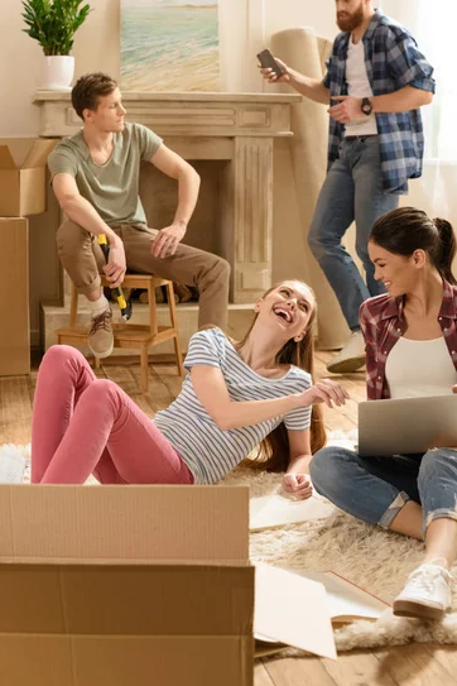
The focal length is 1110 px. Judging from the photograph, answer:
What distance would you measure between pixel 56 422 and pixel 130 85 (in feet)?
9.91

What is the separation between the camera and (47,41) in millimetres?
4860

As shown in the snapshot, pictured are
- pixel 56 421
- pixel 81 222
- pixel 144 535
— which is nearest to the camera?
pixel 144 535

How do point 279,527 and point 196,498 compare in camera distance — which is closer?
point 196,498

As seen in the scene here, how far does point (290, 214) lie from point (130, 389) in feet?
5.15

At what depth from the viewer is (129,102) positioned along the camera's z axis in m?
4.97

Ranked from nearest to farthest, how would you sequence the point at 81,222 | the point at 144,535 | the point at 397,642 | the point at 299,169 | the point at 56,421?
the point at 144,535, the point at 397,642, the point at 56,421, the point at 81,222, the point at 299,169

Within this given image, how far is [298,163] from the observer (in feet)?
17.7

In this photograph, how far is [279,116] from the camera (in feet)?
16.8

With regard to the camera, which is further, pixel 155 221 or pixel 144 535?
pixel 155 221

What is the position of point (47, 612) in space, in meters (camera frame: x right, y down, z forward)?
(-0.23, 0.33, 1.38)

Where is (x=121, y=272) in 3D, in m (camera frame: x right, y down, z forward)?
(-0.41, -0.28, 4.31)

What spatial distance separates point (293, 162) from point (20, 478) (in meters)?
2.96

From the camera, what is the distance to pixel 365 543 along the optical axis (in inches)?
98.3

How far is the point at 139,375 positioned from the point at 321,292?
124 cm

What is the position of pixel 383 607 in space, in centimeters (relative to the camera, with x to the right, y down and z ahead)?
(30, 51, 214)

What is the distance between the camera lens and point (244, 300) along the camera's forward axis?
17.0 ft

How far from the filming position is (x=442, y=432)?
2410 mm

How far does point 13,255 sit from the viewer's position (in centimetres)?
460

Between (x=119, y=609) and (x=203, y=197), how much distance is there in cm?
423

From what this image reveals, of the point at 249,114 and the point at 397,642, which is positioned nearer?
the point at 397,642

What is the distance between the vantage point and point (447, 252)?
264 centimetres

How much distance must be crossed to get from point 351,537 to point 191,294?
2.79 m
